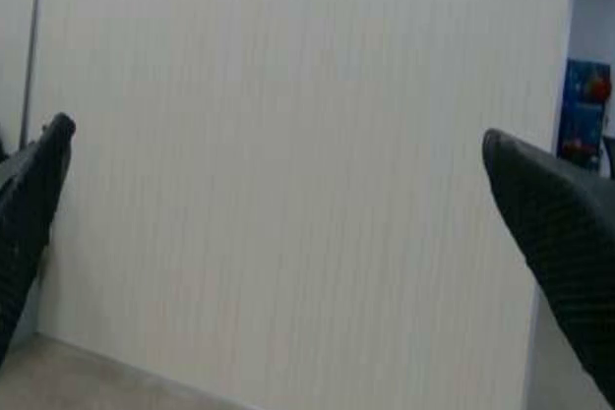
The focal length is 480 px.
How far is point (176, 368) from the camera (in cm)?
123.6
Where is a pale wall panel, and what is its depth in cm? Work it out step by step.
Position in the image: (299, 91)
Endpoints: (35, 81), (552, 129)
Apparent size = sqrt((552 - 35)^2 + (129 - 81)^2) = 519 px
Actual size ≈ 127.1 cm
Depth = focal length * actual size / apparent size = 480 * 127.1 / 519 = 117.5 cm
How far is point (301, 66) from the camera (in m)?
1.149
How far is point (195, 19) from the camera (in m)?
1.212
